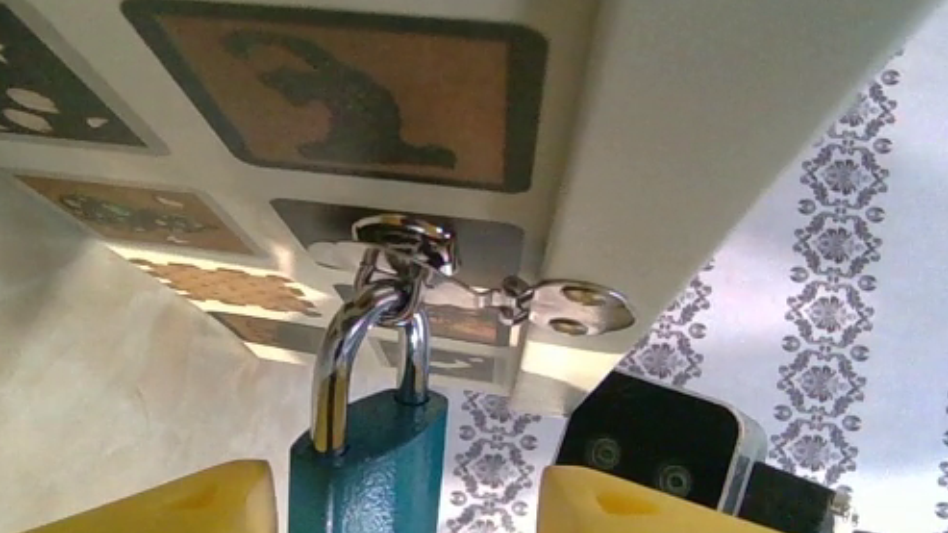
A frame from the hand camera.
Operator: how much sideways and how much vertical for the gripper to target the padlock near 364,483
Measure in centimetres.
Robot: 0.5 to the left, 0.8 up
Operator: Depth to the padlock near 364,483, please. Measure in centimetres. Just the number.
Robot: 8.6
